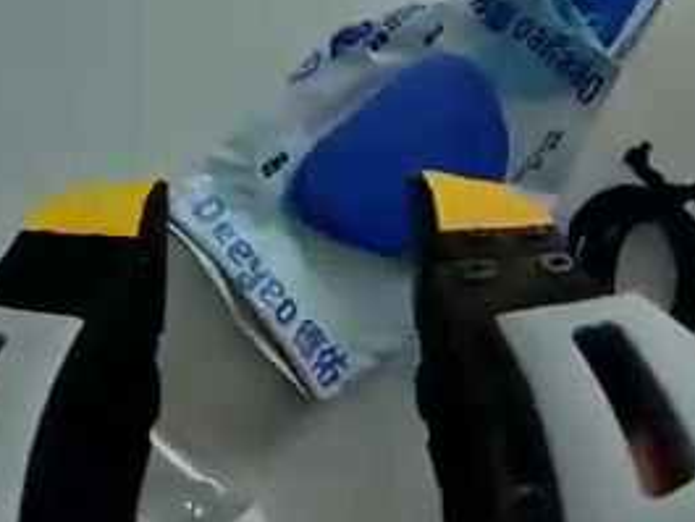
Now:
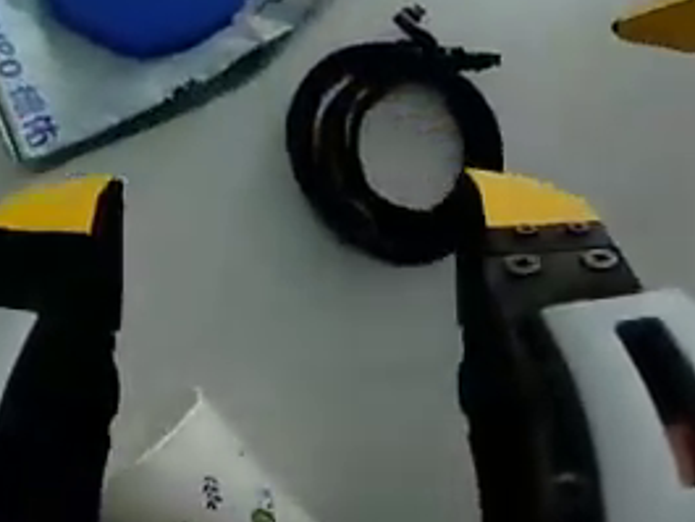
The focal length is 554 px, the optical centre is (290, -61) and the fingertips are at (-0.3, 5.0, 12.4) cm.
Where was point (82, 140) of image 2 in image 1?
[375, 364]
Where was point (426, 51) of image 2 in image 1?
[654, 190]
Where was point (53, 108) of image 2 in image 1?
[335, 338]
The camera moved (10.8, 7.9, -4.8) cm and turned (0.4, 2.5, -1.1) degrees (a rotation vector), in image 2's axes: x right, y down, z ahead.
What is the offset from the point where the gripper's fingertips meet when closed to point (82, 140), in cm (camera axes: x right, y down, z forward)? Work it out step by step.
Match in image 1: (375, 364)
Lens distortion: too large to triangulate
Estimated depth ≈ 21.0 cm
Right of the camera ≈ -8.7 cm
Down from the camera ≈ 8.4 cm
Offset = (right, down, depth) - fingertips = (-8.7, 8.4, 21.0) - (-0.3, 5.0, 12.4) = (-8.4, 3.4, 8.6) cm
Between the fingers? no
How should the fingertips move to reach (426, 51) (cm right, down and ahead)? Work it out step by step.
Match in image 1: (654, 190)
Lens distortion: too large to triangulate
Estimated depth ≈ 27.6 cm
Right of the camera ≈ 7.0 cm
Down from the camera ≈ 5.8 cm
Offset = (right, down, depth) - fingertips = (7.0, 5.8, 27.6) - (-0.3, 5.0, 12.4) = (7.3, 0.8, 15.2) cm
Between the fingers? no
